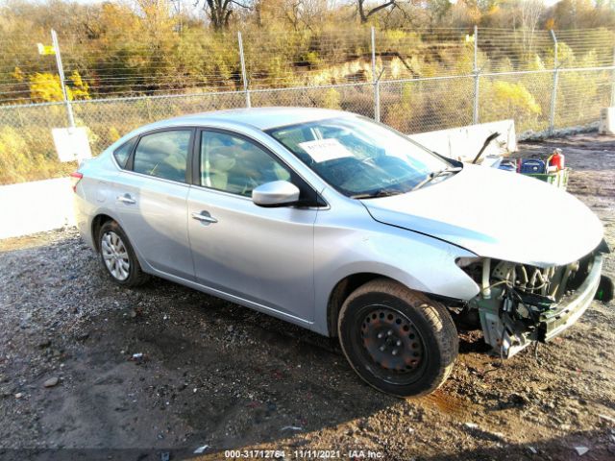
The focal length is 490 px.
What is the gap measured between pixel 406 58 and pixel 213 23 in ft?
27.4

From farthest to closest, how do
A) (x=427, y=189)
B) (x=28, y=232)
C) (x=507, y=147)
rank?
1. (x=507, y=147)
2. (x=28, y=232)
3. (x=427, y=189)

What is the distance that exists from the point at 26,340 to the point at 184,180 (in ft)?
6.09

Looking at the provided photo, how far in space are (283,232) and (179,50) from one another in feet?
42.7

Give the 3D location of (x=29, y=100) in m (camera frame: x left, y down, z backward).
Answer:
(7.30, -3.42, -12.81)

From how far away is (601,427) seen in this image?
107 inches

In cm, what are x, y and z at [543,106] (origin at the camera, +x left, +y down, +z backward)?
(-785, -414, -1623)

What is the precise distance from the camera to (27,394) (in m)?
3.32

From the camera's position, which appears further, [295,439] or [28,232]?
[28,232]

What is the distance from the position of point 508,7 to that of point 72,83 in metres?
25.5

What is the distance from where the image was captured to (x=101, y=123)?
461 inches

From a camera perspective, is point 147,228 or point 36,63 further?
point 36,63

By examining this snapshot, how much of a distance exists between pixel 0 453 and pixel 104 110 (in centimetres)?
1031

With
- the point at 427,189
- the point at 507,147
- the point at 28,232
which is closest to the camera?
the point at 427,189

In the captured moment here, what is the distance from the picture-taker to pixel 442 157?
14.0ft

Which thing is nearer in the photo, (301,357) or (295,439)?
(295,439)

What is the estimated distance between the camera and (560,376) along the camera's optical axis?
318 cm

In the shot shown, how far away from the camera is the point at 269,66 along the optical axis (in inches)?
643

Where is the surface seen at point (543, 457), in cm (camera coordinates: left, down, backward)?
(-122, 118, -253)

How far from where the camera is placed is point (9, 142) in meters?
10.4

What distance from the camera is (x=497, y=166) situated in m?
5.82

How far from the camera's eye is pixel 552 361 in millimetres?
3340

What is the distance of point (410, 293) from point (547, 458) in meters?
1.08
